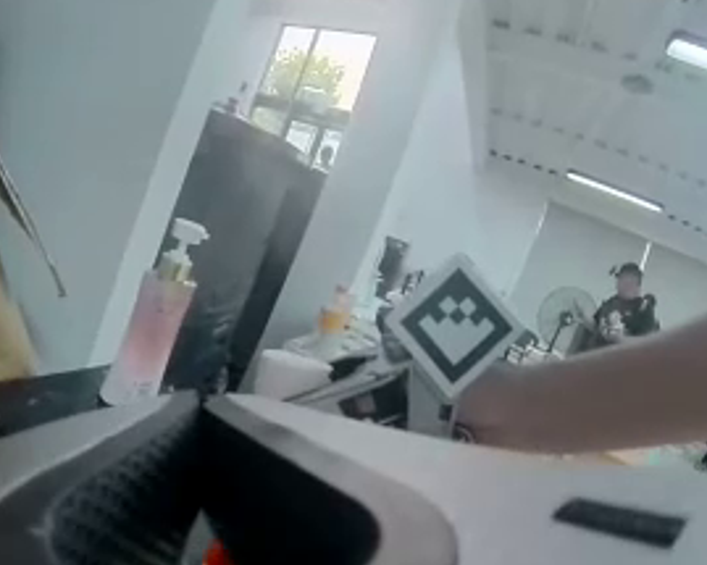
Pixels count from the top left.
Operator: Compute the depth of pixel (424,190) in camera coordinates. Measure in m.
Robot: 5.83 metres
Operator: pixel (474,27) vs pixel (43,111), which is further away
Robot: pixel (474,27)
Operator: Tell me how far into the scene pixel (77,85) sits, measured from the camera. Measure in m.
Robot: 0.76 metres
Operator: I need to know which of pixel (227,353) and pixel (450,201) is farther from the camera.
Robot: pixel (450,201)
